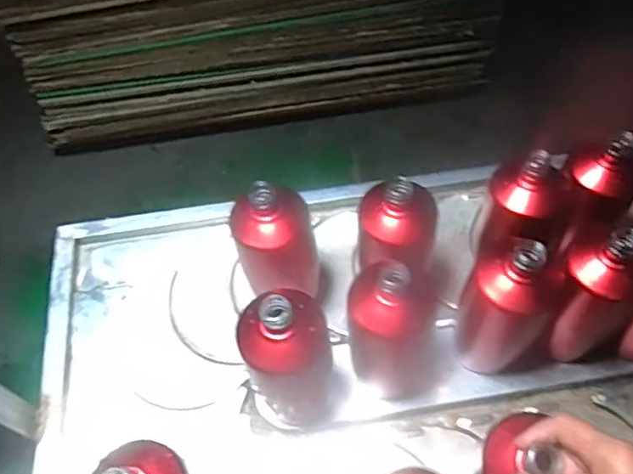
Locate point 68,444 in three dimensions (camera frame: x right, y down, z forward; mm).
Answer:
(-265, 223, 650)

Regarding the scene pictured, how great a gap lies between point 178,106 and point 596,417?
1325 mm

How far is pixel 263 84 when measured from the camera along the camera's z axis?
1.593m

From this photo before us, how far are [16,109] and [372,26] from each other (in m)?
0.955

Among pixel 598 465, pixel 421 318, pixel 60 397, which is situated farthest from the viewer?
pixel 60 397

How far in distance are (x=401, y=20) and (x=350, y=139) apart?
359mm

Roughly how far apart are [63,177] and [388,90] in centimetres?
93.6

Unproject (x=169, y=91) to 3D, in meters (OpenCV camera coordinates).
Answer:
(-0.385, -0.383, 1.593)

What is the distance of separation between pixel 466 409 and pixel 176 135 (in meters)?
1.303

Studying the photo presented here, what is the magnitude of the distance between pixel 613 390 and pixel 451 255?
24.4cm

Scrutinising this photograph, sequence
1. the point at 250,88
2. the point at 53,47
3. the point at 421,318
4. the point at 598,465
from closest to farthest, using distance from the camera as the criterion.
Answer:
the point at 598,465 < the point at 421,318 < the point at 53,47 < the point at 250,88

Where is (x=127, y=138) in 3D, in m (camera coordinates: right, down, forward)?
(-0.525, -0.275, 1.688)

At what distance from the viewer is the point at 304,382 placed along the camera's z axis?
1.988 ft

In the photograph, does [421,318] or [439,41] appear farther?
[439,41]

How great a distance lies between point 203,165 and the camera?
70.23 inches

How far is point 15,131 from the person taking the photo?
1.620 meters

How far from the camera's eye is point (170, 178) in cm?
179.3

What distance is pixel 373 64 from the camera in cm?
160.2

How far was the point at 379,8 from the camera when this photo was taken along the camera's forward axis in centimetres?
148.6

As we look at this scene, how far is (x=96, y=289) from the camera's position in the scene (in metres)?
0.769

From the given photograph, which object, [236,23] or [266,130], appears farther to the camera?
[266,130]

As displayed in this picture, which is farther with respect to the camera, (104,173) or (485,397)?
(104,173)

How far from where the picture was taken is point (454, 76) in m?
1.646
